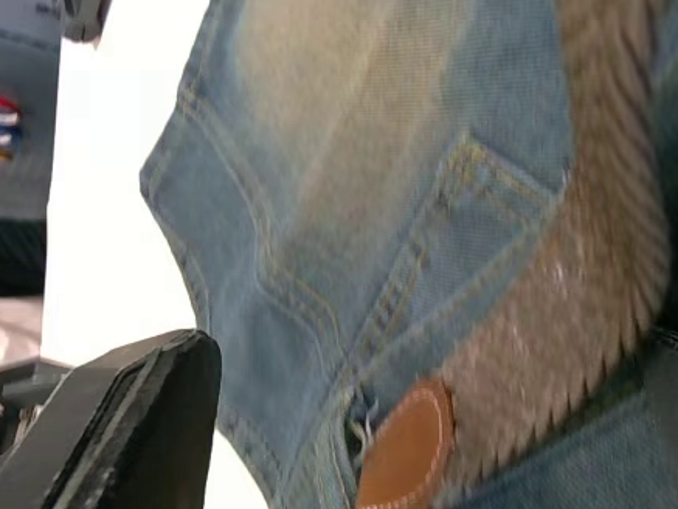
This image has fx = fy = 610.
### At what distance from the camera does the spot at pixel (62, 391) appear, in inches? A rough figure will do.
roughly 3 inches

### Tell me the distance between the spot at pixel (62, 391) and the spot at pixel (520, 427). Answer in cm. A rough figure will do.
roughly 7 centimetres

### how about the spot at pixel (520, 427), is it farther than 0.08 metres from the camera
yes

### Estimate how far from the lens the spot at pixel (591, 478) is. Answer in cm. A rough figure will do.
roughly 10 centimetres

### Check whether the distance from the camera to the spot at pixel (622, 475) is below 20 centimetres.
yes

